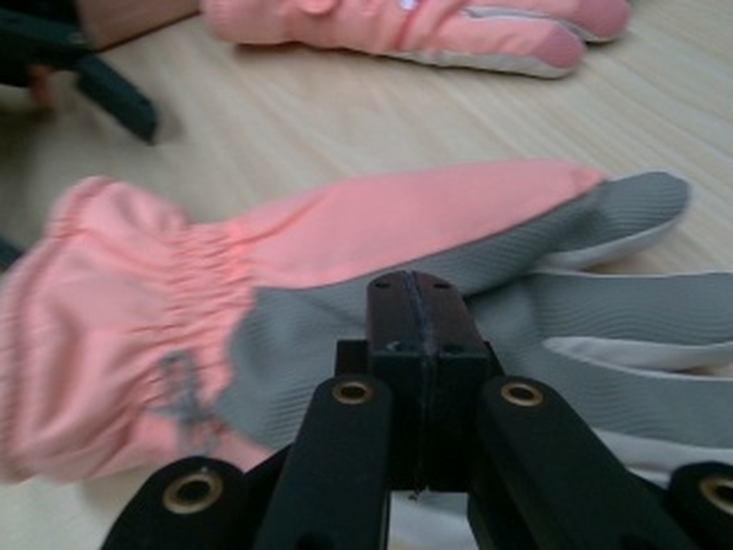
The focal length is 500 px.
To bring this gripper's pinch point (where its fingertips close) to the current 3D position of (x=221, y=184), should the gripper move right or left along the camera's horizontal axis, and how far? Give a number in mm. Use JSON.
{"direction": "left", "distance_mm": 71}

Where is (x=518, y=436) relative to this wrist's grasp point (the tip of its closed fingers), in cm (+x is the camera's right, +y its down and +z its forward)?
(1.3, 1.2, -5.0)

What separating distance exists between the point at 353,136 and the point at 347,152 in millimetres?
11

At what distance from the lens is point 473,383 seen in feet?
0.250

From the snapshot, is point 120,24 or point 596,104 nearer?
point 596,104

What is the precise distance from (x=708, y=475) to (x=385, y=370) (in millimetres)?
42

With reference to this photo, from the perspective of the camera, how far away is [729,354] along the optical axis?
13.4 cm

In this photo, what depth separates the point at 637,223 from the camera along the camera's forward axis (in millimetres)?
159

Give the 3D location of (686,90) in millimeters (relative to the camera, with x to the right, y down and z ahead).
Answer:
(139, -80, 218)

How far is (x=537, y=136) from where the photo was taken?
21.3 centimetres

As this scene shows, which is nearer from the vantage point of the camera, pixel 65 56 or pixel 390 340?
pixel 390 340

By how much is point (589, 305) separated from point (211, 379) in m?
0.115

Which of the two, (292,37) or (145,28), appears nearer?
(292,37)

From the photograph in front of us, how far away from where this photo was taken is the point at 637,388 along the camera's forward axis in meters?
0.130

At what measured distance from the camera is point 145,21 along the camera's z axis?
285 mm

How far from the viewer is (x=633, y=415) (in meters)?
0.123

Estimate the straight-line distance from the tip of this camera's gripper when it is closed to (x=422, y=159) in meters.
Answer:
0.118

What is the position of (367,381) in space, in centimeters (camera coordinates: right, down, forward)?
(0.0, 1.6, 7.3)

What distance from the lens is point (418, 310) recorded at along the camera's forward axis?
91mm

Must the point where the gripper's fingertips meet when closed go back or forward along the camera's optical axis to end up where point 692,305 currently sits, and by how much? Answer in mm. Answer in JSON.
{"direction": "forward", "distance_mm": 28}

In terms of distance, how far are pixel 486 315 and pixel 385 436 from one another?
0.340 feet

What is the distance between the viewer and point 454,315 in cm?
8.9

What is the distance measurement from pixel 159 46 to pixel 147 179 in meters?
0.108

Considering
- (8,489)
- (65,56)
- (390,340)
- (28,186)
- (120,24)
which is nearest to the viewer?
(390,340)

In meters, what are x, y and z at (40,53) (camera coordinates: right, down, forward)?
(-0.139, -0.094, 0.207)

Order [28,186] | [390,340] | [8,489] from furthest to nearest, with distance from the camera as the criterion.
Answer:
[28,186]
[8,489]
[390,340]

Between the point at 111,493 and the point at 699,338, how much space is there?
17.8 centimetres
